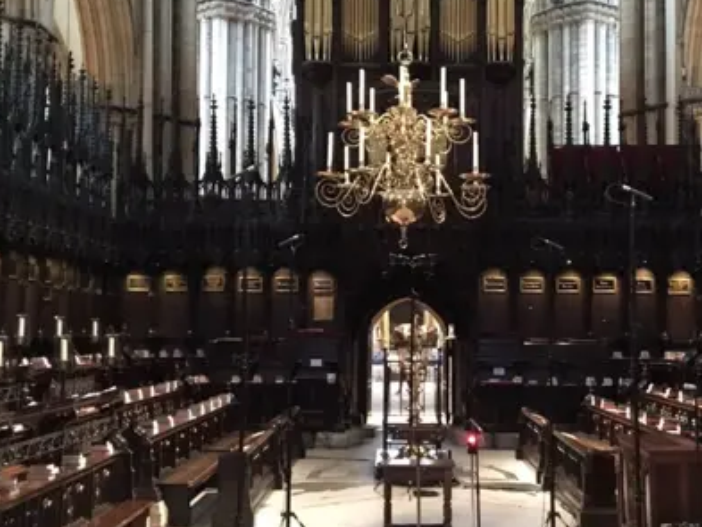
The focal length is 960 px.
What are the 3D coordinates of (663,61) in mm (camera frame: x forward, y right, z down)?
(20619, 6841, -4420)

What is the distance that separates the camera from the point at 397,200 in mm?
11864

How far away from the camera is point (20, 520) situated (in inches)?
238

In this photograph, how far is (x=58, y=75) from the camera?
14.2 metres

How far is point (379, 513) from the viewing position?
33.8 feet

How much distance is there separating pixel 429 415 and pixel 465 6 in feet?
28.1

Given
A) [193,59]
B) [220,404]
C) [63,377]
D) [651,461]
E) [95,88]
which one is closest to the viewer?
[651,461]

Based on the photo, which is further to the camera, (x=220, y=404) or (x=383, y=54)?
(x=383, y=54)

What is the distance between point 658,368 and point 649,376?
0.73 feet

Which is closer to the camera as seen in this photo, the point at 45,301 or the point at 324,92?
the point at 45,301

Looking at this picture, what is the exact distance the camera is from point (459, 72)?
18.9 meters

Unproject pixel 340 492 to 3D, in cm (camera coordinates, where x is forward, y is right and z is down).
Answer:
(1169, -13, 279)

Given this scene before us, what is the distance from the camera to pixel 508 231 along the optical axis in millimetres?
17344

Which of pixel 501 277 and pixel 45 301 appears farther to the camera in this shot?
pixel 501 277

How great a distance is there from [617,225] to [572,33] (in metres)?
13.7

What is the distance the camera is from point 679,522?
22.1 ft

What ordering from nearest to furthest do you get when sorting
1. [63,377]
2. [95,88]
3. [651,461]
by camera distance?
[651,461]
[63,377]
[95,88]

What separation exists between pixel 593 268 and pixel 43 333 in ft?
30.8

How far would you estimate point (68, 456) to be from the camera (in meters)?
7.40

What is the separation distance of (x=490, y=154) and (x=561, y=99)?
12.4m

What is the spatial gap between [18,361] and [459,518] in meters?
5.42

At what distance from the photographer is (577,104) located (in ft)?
95.5

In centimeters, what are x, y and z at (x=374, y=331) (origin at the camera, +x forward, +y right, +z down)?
(1957, 48, 139)
